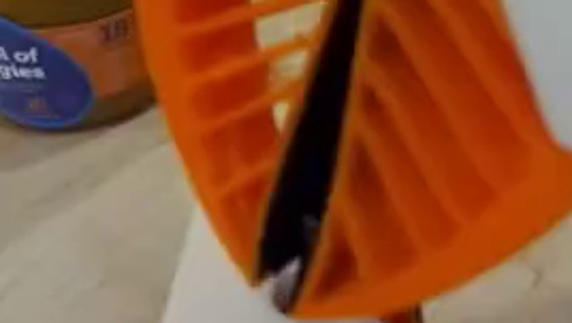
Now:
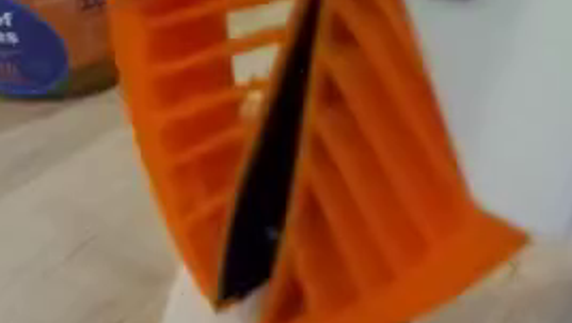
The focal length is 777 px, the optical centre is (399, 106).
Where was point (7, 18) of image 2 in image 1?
[33, 54]
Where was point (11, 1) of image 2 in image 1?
[36, 37]
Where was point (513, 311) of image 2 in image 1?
[538, 319]
